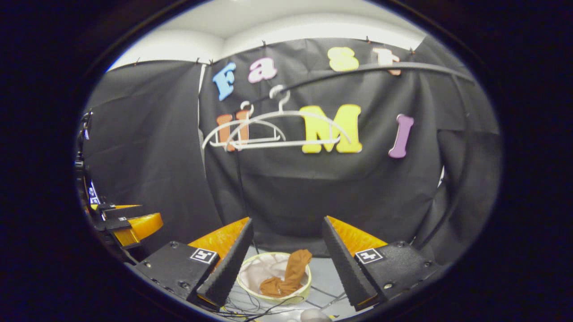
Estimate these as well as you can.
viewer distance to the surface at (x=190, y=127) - 905 mm
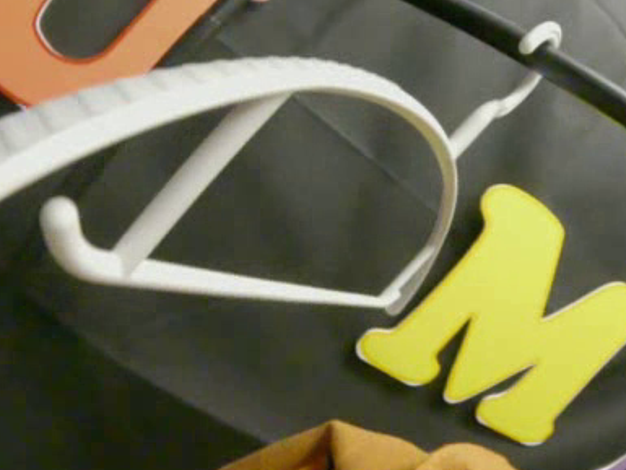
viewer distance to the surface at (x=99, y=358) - 518 mm
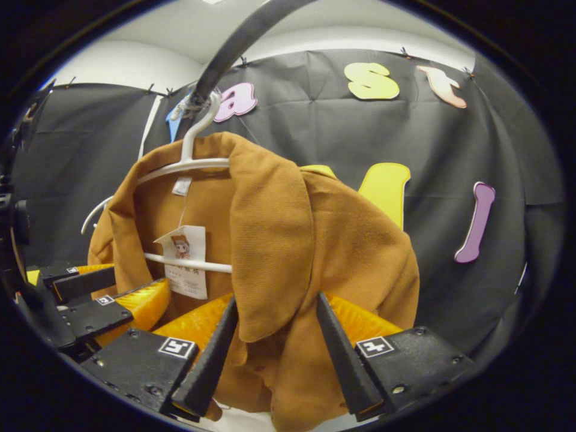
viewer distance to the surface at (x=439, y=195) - 433 mm
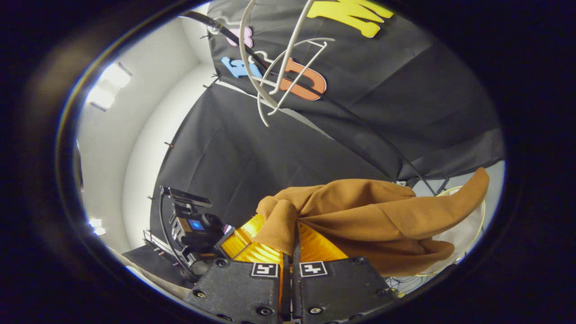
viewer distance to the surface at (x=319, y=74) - 560 mm
